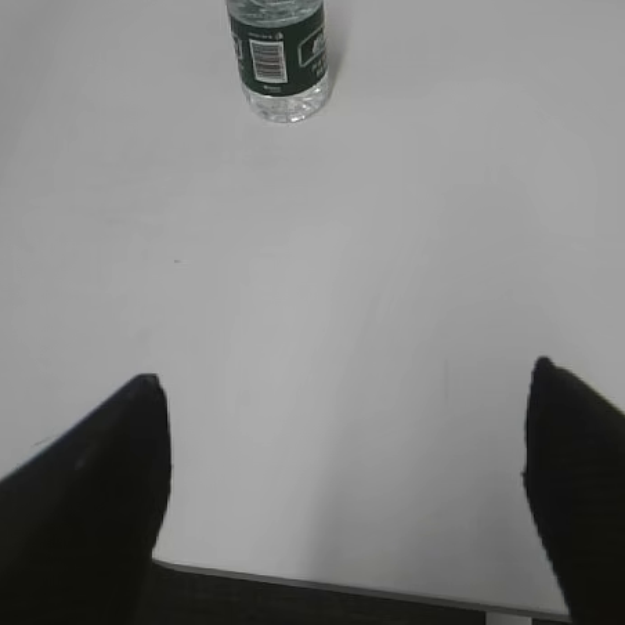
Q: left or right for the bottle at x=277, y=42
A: I'd say left.
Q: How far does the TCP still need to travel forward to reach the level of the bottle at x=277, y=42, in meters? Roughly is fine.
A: 0.34 m from the fingertips.
